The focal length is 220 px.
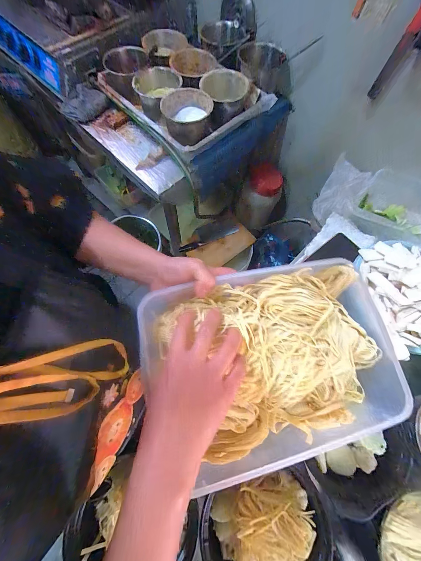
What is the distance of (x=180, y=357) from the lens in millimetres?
221

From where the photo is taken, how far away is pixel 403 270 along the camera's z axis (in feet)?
1.351

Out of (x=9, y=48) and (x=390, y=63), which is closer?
(x=390, y=63)

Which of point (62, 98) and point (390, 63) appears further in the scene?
point (62, 98)

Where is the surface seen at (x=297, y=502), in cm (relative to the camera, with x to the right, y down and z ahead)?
(12.9, 32.8, 32.3)

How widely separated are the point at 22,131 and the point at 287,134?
150.6cm

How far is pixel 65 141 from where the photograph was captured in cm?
129.6

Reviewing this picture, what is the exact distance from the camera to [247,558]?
297 mm

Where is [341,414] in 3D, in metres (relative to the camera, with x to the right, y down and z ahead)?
(0.167, 0.171, 0.280)

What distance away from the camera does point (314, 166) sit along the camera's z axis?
86.1 centimetres

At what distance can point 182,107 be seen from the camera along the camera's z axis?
612mm

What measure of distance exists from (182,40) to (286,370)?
89.1 cm

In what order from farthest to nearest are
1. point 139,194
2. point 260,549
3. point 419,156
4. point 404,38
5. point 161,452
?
1. point 139,194
2. point 419,156
3. point 404,38
4. point 260,549
5. point 161,452

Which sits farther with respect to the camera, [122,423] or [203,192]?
[203,192]

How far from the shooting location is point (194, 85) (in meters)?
0.616

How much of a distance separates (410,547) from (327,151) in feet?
3.366

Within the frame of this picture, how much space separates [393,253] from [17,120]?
1.878m

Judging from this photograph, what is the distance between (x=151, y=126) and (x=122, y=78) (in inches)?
5.72

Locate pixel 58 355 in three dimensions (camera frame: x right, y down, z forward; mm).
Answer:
(-126, 62, 182)

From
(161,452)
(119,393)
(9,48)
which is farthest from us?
(9,48)

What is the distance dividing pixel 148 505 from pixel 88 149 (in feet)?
5.020

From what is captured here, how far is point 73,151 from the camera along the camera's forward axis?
4.093 feet

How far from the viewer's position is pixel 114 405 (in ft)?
0.849
